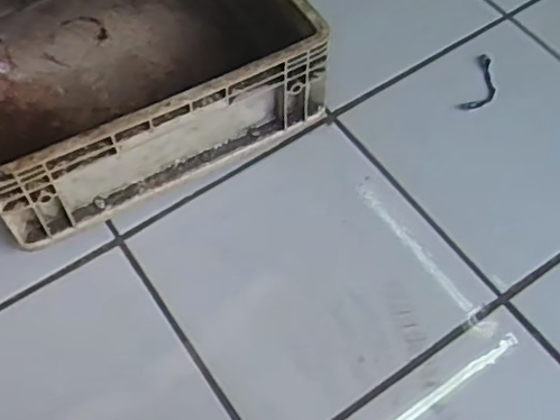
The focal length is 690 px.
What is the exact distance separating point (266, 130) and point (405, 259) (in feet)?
0.753

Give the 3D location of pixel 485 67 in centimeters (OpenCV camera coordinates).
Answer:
(26.9, -18.6, 90.4)

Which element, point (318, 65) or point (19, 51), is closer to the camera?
point (318, 65)

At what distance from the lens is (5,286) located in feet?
2.585

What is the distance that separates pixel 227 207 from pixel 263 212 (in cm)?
4.8

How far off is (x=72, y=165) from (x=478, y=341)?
1.483 feet

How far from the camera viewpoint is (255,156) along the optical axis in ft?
2.734

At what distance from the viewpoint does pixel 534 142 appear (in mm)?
820

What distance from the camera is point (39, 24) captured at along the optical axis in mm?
955

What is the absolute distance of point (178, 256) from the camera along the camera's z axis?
2.679 ft

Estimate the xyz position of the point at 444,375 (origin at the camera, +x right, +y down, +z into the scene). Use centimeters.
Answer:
(16.3, 16.4, 68.4)

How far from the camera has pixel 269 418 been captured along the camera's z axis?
688mm

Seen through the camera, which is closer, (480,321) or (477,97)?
(480,321)

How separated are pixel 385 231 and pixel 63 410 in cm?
38.5

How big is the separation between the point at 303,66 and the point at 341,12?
0.282 meters

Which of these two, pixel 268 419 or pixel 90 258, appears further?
pixel 90 258

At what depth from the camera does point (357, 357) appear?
2.352 ft

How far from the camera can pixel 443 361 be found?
2.292 ft

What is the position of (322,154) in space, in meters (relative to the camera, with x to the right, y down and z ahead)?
(0.051, -0.066, 0.821)

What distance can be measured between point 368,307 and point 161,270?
0.822 feet

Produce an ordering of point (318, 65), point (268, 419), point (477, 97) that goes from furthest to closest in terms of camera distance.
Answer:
1. point (477, 97)
2. point (318, 65)
3. point (268, 419)

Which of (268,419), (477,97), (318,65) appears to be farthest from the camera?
(477,97)

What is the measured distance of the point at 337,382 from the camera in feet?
2.273
